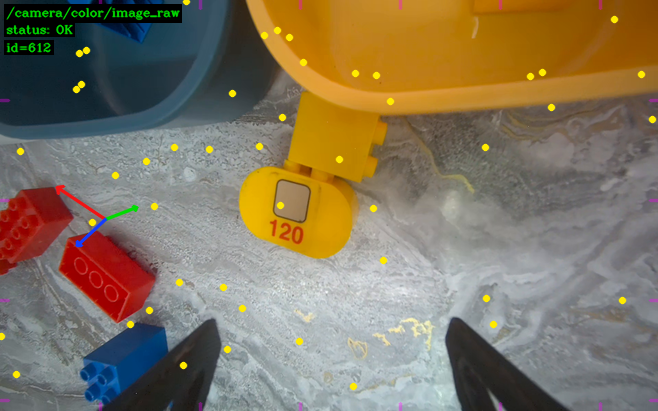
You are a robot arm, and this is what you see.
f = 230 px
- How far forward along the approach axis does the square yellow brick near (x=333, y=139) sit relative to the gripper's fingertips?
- Around 49 mm forward.
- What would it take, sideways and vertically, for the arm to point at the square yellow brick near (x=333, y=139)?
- Approximately 3 mm to the right and 62 mm up.
